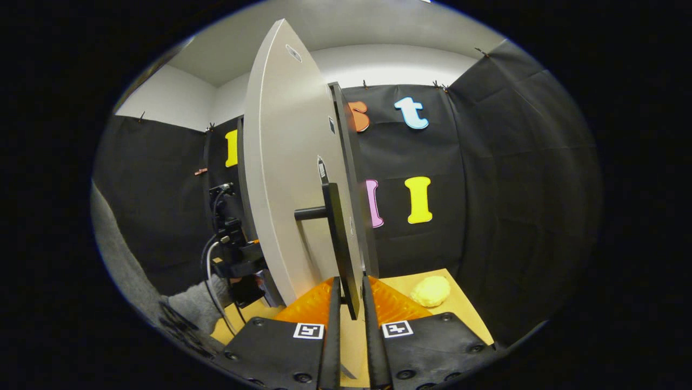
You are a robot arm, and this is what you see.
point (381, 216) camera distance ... 40.1 inches
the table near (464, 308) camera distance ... 16.1 inches
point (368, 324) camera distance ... 2.6 inches
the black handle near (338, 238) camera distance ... 4.5 inches
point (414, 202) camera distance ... 39.1 inches
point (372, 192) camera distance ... 39.8 inches
